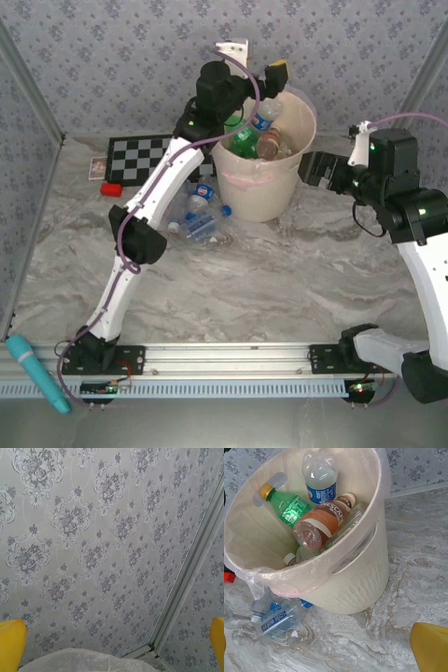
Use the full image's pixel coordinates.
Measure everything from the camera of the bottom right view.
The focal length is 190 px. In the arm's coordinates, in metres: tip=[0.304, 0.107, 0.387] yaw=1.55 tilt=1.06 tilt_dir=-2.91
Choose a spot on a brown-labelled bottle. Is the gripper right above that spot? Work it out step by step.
Brown-labelled bottle: pixel (322, 523)
Where the gripper would land: (393, 668)
Error right in the picture ≈ -0.038 m
Error up in the picture ≈ 0.183 m
Picture right, in the arm's axes = (cos(yaw), sin(yaw)) = (cos(1.55), sin(1.55)) = (0.021, 1.000)
Picture up, in the arm's axes = (-sin(yaw), cos(yaw)) = (-1.000, 0.021)
Move = error right × picture right + error up × picture up = -0.038 × (0.021, 1.000) + 0.183 × (-1.000, 0.021) = (-0.184, -0.034) m
Goal = tip + move = (0.304, 0.107) + (-0.184, -0.034) = (0.120, 0.073) m
Distance to move = √((-0.184)² + (-0.034)²) = 0.187 m
Lined up (within 0.02 m)? 0.187 ≥ 0.02, so no
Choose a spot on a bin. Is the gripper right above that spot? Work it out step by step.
Bin: pixel (358, 586)
Where the gripper would land: (393, 668)
Error right in the picture ≈ -0.015 m
Error up in the picture ≈ 0.115 m
Picture right, in the arm's axes = (cos(yaw), sin(yaw)) = (cos(1.55), sin(1.55)) = (0.021, 1.000)
Picture up, in the arm's axes = (-sin(yaw), cos(yaw)) = (-1.000, 0.021)
Move = error right × picture right + error up × picture up = -0.015 × (0.021, 1.000) + 0.115 × (-1.000, 0.021) = (-0.115, -0.013) m
Goal = tip + move = (0.304, 0.107) + (-0.115, -0.013) = (0.189, 0.094) m
Distance to move = √((-0.115)² + (-0.013)²) = 0.116 m
Lined up (within 0.02 m)? 0.116 ≥ 0.02, so no
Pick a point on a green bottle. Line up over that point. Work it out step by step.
Green bottle: pixel (288, 506)
Where the gripper would land: (393, 668)
Error right in the picture ≈ -0.107 m
Error up in the picture ≈ 0.262 m
Picture right, in the arm's axes = (cos(yaw), sin(yaw)) = (cos(1.55), sin(1.55)) = (0.021, 1.000)
Picture up, in the arm's axes = (-sin(yaw), cos(yaw)) = (-1.000, 0.021)
Move = error right × picture right + error up × picture up = -0.107 × (0.021, 1.000) + 0.262 × (-1.000, 0.021) = (-0.264, -0.101) m
Goal = tip + move = (0.304, 0.107) + (-0.264, -0.101) = (0.040, 0.006) m
Distance to move = √((-0.264)² + (-0.101)²) = 0.283 m
Already lined up (within 0.02 m)? 0.283 ≥ 0.02, so no
